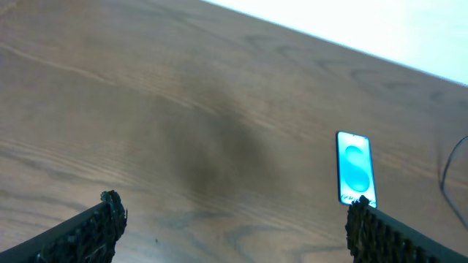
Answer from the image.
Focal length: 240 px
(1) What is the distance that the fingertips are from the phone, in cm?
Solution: 44.9
